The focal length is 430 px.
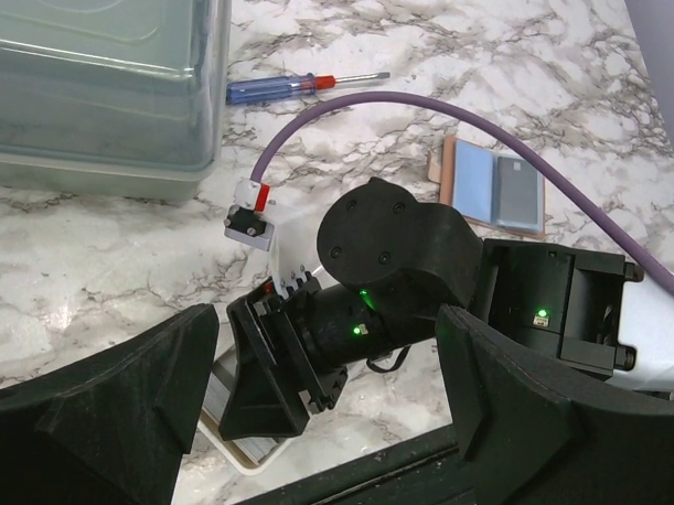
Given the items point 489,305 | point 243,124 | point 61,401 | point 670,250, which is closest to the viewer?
point 61,401

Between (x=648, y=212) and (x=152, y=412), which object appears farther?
(x=648, y=212)

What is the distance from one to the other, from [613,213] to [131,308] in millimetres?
643

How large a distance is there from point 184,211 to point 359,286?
0.28 m

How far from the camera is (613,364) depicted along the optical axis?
20.7 centimetres

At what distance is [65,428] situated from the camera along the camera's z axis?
70 mm

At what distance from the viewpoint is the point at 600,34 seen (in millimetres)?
688

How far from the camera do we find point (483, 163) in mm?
543

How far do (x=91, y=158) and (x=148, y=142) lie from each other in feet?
0.15

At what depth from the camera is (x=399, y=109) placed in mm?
533

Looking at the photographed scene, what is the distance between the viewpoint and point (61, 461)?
0.07 metres

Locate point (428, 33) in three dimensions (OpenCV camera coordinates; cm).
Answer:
(12.1, -28.9, 57.1)

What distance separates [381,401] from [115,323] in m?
0.27

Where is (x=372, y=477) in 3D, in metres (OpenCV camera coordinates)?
(0.036, 0.232, 0.438)

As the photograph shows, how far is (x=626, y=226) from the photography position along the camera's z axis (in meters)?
0.62

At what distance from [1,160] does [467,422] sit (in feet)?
1.09

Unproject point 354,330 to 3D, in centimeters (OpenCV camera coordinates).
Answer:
(1.2, 5.1, 28.1)

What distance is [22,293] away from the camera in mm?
371

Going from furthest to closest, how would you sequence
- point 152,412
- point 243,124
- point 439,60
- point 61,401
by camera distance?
point 439,60 > point 243,124 > point 152,412 > point 61,401

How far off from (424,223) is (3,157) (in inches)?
11.04

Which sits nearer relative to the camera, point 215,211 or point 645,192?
point 215,211

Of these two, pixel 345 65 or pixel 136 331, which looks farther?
pixel 345 65

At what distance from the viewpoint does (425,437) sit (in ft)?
1.52
